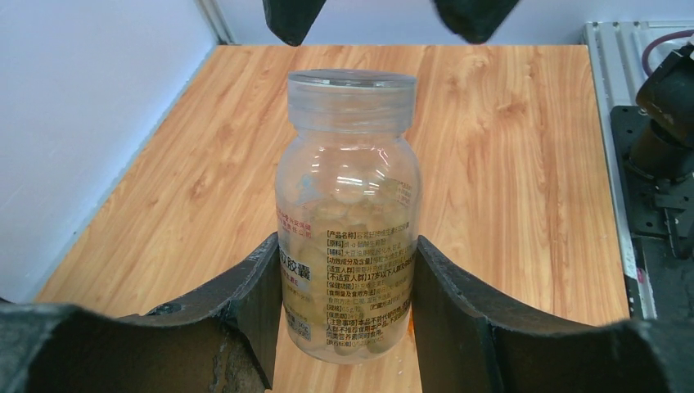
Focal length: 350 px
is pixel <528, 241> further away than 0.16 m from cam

Yes.

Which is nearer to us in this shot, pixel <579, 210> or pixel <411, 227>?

Pixel <411, 227>, I think.

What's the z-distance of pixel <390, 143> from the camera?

The camera is 0.104 m from pixel <390, 143>.

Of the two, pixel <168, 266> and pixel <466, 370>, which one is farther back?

Pixel <168, 266> is the more distant one.

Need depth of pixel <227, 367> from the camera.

Roughly 0.070 m from the viewpoint.

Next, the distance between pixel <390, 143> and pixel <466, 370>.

Around 0.062 m, point to point.

